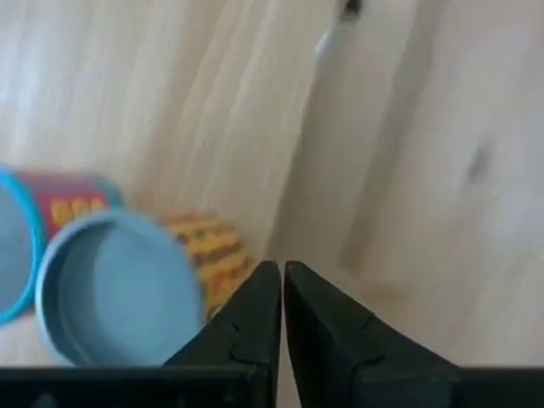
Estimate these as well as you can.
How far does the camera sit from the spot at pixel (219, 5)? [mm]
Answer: About 187 mm.
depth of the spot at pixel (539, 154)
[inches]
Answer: About 7.9 in from the camera.
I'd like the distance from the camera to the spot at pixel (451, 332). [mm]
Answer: 209 mm from the camera.
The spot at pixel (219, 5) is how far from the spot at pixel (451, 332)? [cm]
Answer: Roughly 18.7 cm.
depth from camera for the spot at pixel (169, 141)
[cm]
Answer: 19.4 cm.
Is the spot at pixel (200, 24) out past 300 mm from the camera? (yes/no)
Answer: no
